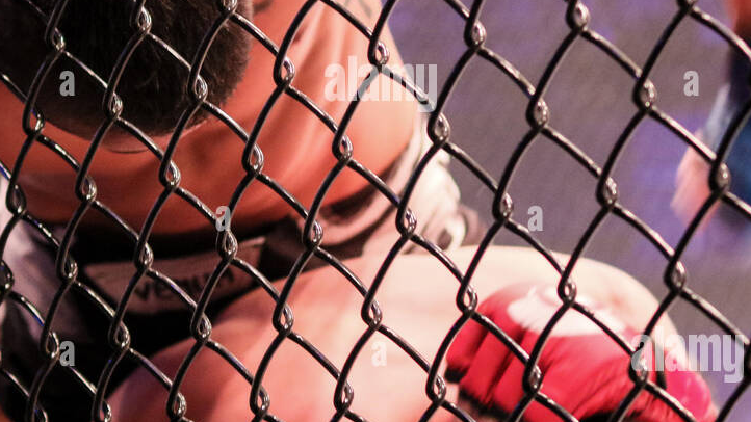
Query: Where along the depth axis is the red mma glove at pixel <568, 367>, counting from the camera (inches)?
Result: Around 46.3 inches.
